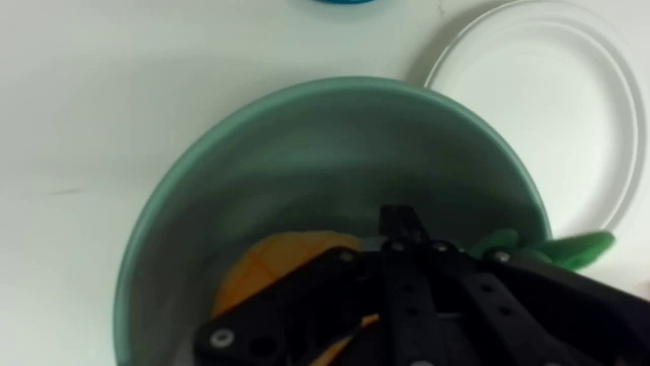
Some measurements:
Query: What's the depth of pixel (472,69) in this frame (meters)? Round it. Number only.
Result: 0.23
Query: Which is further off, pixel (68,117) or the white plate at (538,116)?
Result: white plate at (538,116)
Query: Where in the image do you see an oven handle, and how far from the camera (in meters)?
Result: not in view
